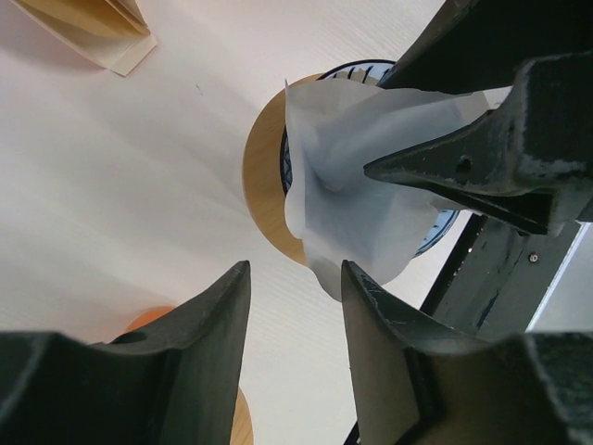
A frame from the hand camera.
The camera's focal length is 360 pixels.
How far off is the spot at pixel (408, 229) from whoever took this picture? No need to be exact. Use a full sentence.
Seen from the camera, the spot at pixel (408, 229) lies at a depth of 17 cm.
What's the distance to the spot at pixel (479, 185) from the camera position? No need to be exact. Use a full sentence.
Looking through the camera, the spot at pixel (479, 185) is about 10 cm away.
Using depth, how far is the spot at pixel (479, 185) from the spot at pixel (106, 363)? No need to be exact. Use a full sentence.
The Euclidean distance from the spot at pixel (479, 185) to the spot at pixel (106, 363) measures 10 cm.
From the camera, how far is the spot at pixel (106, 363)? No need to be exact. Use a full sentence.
The distance between the camera and the spot at pixel (106, 363) comes out to 4 cm.
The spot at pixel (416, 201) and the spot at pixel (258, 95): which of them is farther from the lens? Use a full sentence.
As for the spot at pixel (416, 201) and the spot at pixel (258, 95), the farther away is the spot at pixel (258, 95).
